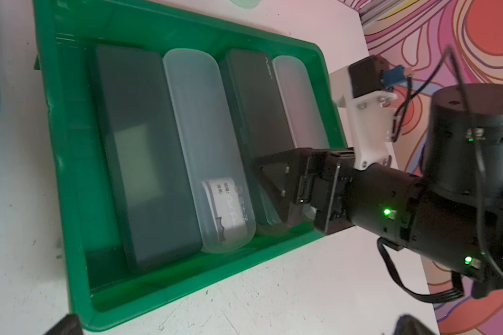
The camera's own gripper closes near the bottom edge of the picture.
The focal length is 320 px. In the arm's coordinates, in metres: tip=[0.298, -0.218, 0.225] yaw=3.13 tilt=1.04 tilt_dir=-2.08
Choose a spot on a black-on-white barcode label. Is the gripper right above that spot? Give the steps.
Black-on-white barcode label: at (226, 196)
Where the gripper would land: (88, 313)
Error right in the image ≈ 0.136 m
Error up in the image ≈ 0.101 m
Image right, in the arm's axes = (cos(yaw), sin(yaw)) = (cos(3.13), sin(3.13)) = (-1.000, 0.012)
Image up, in the arm's axes = (-sin(yaw), cos(yaw)) = (-0.012, -1.000)
Move = error right · image right + error up · image up = 0.136 · (-1.000, 0.012) + 0.101 · (-0.012, -1.000) = (-0.137, -0.099) m
New position = tip + move = (0.298, -0.218) + (-0.137, -0.099) = (0.161, -0.317) m
Length of the move = √((-0.137)² + (-0.099)²) = 0.169 m
Lined up (within 0.02 m)? 0.169 ≥ 0.02, so no
